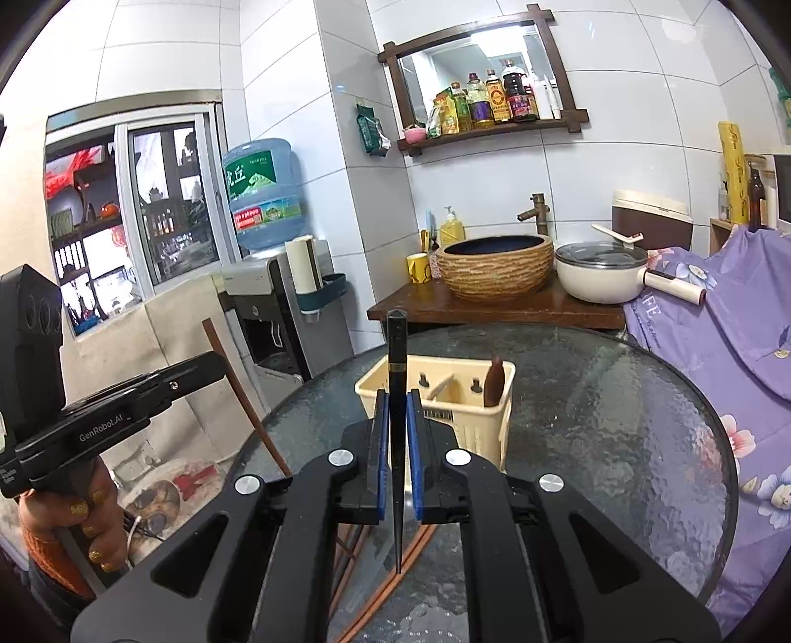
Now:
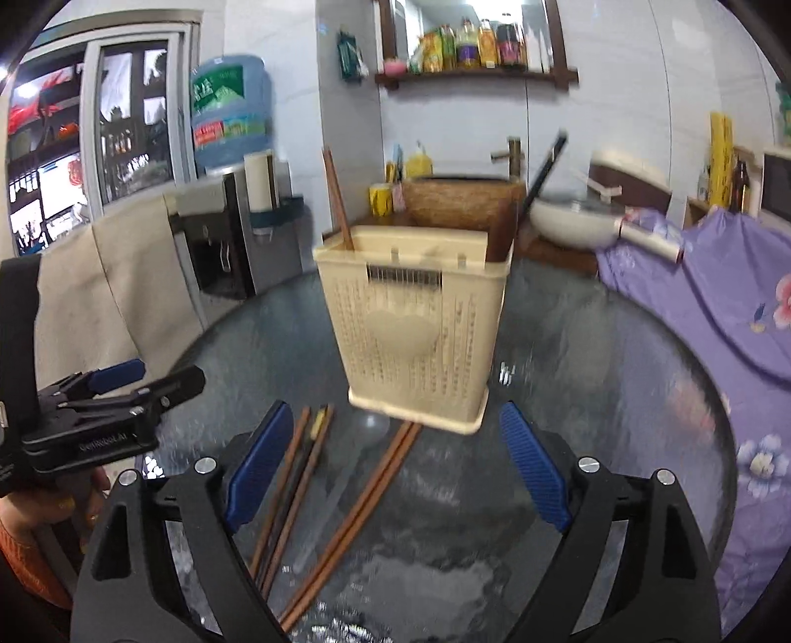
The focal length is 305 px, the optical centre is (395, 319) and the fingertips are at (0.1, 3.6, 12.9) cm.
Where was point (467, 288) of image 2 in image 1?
[472, 422]
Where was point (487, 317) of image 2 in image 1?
[490, 437]
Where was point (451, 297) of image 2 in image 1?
[461, 427]
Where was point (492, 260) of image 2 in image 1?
[489, 402]
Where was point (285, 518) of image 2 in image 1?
[344, 571]
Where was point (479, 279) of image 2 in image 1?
[481, 416]
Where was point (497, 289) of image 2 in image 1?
[496, 421]
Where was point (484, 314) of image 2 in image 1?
[487, 436]
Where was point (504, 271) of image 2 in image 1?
[500, 406]
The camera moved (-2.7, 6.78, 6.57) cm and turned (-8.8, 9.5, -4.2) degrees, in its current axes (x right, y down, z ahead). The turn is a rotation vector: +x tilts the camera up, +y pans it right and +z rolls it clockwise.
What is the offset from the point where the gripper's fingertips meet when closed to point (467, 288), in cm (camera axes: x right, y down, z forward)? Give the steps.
In image 1: (472, 422)
Lens distortion: too large to triangulate
Depth by eye ≈ 18.4 cm
Right of the camera ≈ 4.5 cm
Down from the camera ≈ -1.9 cm
Offset = (right, down, depth) - fingertips = (4.5, -1.9, 18.4) - (0.1, 3.6, 12.9) = (4.4, -5.5, 5.5) cm
Between the fingers? no
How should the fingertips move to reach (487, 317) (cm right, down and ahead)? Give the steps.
In image 1: (490, 437)
Lens distortion: too large to triangulate
Depth by eye ≈ 19.2 cm
Right of the camera ≈ 6.0 cm
Down from the camera ≈ -0.1 cm
Offset = (right, down, depth) - fingertips = (6.0, -0.1, 19.2) - (0.1, 3.6, 12.9) = (5.9, -3.7, 6.3) cm
Between the fingers? no
